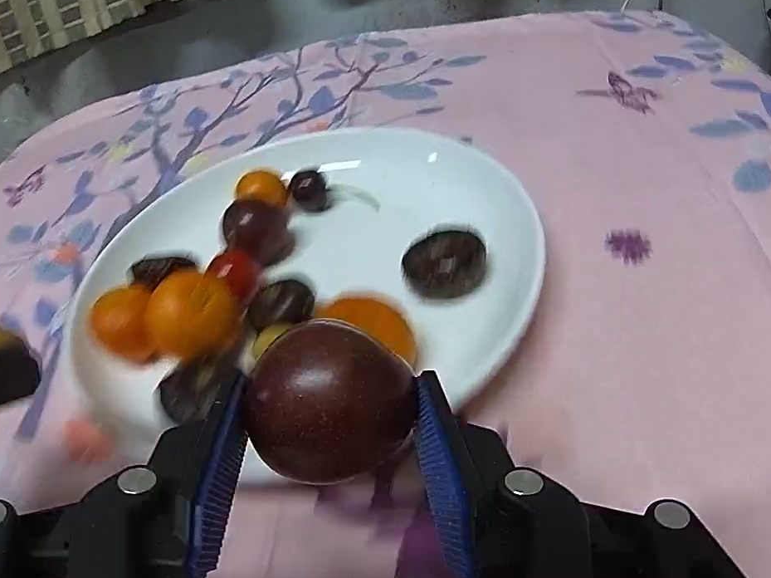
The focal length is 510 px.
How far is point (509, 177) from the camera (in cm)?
26.0
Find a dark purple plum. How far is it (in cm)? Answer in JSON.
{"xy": [328, 413], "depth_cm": 10.2}
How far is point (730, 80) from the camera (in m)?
0.32
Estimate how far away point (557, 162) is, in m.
0.31
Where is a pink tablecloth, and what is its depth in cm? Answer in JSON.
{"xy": [700, 272], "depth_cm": 20.7}
